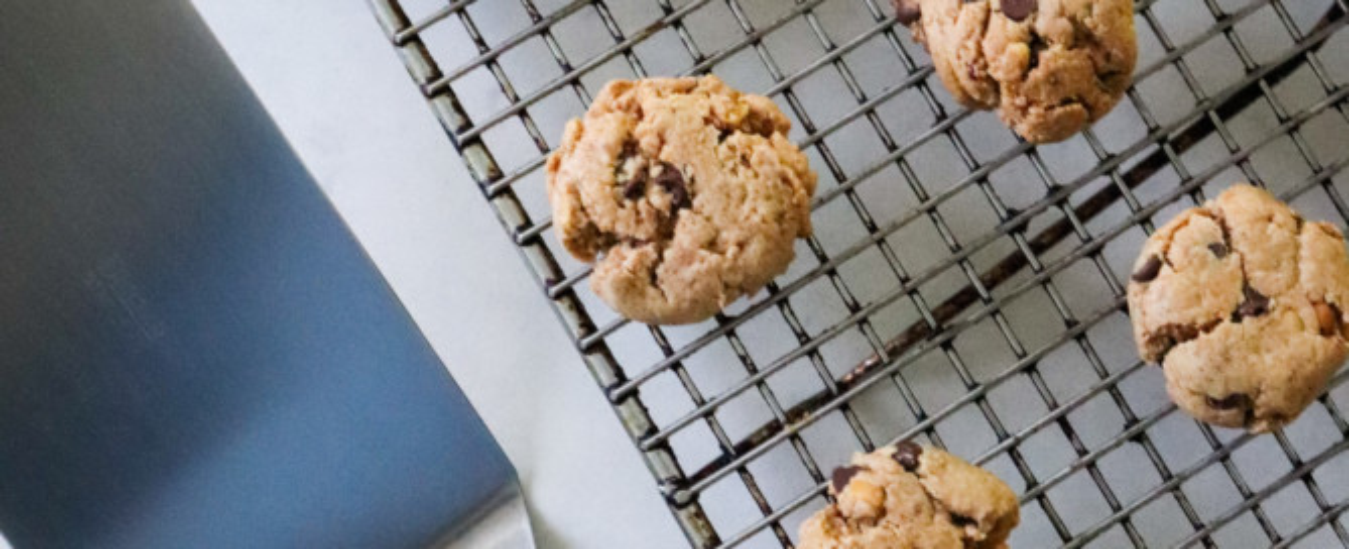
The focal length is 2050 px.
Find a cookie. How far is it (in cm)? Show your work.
Location: (680, 196)
Opposite edges: (549, 194), (809, 198)
Apparent size = √((809 − 549)² + (198 − 194)²) = 260 px
Actual size ≈ 5.1 cm
Distance from the camera = focal length × actual size / apparent size = 2050 × 5.1 / 260 = 40.2 cm
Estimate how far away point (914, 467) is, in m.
0.41
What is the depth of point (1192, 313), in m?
0.40
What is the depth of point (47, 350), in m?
0.35
